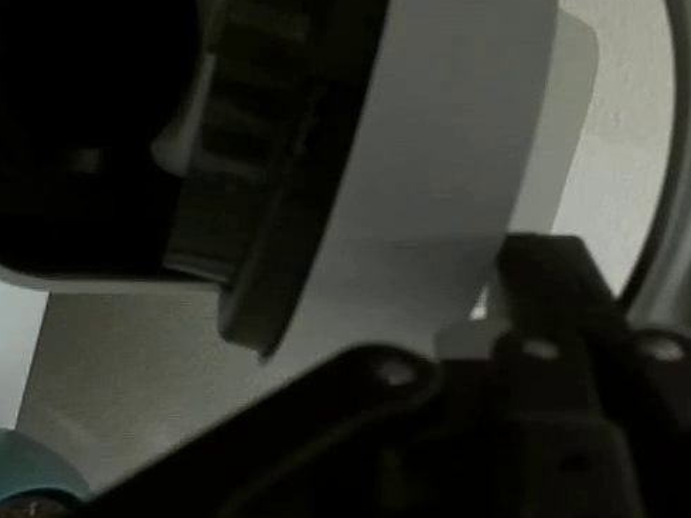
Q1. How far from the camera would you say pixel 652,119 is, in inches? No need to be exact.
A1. Estimated at 26 inches.

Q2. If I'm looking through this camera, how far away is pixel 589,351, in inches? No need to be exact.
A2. Close to 5 inches.

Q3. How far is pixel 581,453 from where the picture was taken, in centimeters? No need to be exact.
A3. Pixel 581,453 sits about 10 centimeters away.

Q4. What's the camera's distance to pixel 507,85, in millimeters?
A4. Its depth is about 168 millimeters.

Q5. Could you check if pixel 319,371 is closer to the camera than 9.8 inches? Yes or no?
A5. Yes.

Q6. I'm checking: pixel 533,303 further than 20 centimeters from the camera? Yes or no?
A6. No.

